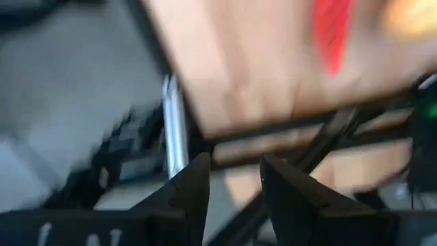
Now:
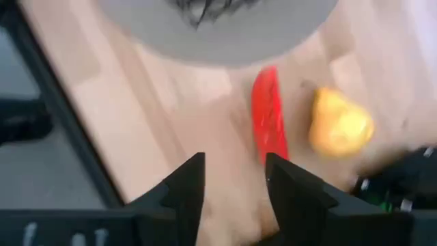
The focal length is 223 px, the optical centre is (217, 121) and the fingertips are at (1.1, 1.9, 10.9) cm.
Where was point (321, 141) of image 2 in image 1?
[393, 20]
